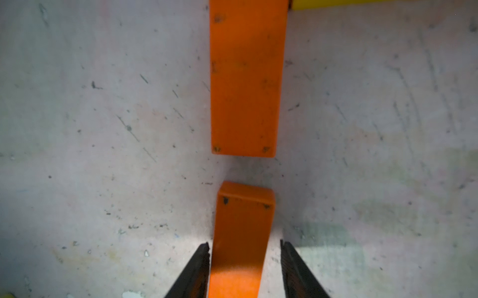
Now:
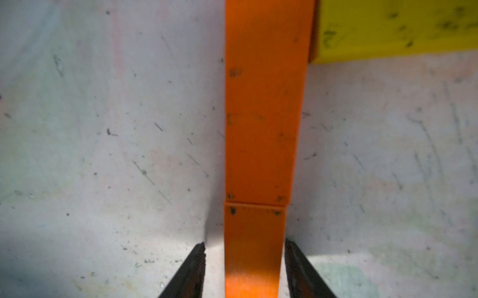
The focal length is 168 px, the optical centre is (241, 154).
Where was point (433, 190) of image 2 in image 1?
[412, 140]
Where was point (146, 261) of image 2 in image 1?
[130, 227]
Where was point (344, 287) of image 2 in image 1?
[329, 249]
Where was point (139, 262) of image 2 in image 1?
[123, 228]
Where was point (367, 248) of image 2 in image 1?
[351, 204]
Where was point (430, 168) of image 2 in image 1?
[409, 117]
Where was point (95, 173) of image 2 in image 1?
[79, 131]
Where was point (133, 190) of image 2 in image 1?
[117, 149]
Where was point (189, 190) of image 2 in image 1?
[174, 147]
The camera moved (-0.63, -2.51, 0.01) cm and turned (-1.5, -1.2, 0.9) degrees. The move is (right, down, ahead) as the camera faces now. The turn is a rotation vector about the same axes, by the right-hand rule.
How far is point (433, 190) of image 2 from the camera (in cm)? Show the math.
Match in image 1: (412, 140)
Lens distortion: small
Corrected for the turn = (412, 140) rotated by (1.5, 1.2, -0.9) degrees = (420, 132)
Disparity in y = 132 - 190 = -58 px
Pixels from centre = 132 - 154 = -22 px
Depth = (focal length * move down - pixels from centre * move ahead) / disparity = (168 * (-2.51) - (-22) * 0.01) / (-58) = (-421.68 - (-0.22)) / (-58) = -421.46 / (-58) = 7.3 cm
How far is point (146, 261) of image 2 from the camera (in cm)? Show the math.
Match in image 1: (130, 227)
Lens distortion: small, but non-square pixels can throw off triangulation
Estimated depth ~ 11.6 cm
